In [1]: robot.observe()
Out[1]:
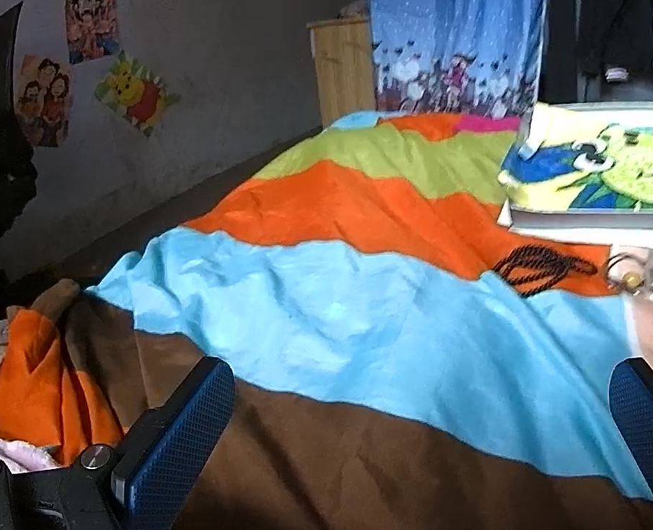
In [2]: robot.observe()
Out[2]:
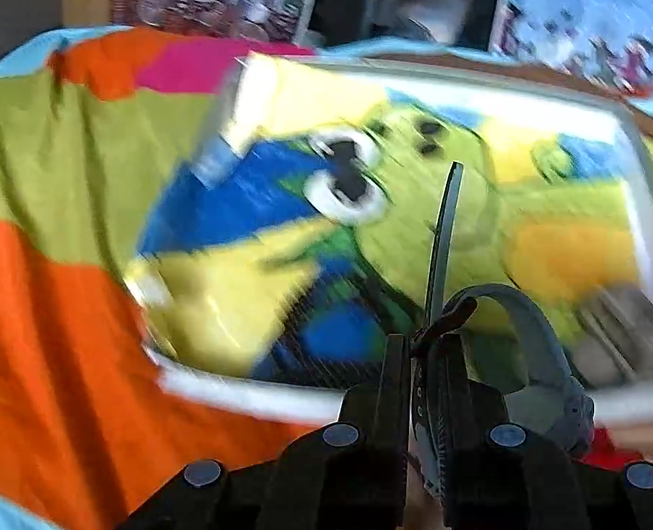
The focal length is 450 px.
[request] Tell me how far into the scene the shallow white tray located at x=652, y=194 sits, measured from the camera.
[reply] approx. 28.2 centimeters
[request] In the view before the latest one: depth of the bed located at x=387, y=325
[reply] approx. 35.2 centimeters
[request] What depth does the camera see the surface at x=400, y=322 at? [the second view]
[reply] approx. 26.8 centimeters
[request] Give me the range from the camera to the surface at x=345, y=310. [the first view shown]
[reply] approx. 38.8 centimeters
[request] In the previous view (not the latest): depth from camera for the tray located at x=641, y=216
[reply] approx. 38.9 centimeters
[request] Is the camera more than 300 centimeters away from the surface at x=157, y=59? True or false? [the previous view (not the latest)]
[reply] false
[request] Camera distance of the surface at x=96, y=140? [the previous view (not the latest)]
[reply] approx. 175.3 centimeters
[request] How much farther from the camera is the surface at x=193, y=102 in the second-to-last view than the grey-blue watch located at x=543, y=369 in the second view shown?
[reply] 198.0 centimeters
